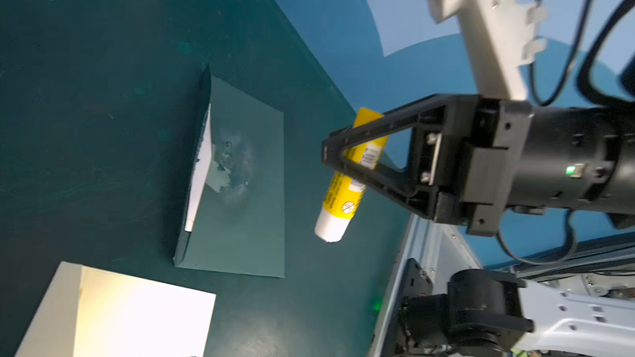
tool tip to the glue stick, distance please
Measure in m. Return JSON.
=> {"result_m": 0.112}
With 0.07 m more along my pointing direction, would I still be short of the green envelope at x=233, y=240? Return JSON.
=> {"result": true}
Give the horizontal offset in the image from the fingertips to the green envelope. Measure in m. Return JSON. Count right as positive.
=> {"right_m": -0.083}
